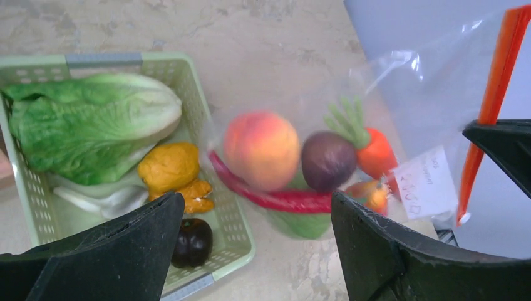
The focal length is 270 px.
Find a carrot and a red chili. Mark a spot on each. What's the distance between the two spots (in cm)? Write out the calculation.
Carrot: pixel (377, 159), depth ≈ 26.1 cm
Red chili: pixel (288, 200), depth ≈ 26.6 cm
Difference in the image plane ≈ 9.5 cm
Depth difference = 26.6 − 26.1 = 0.5 cm
Distance = √(difference in the image plane² + depth difference²) = √(9.5² + 0.5²) = 9.5 cm
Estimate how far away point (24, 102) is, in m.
0.257
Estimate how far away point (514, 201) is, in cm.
58.4
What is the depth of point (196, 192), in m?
0.389
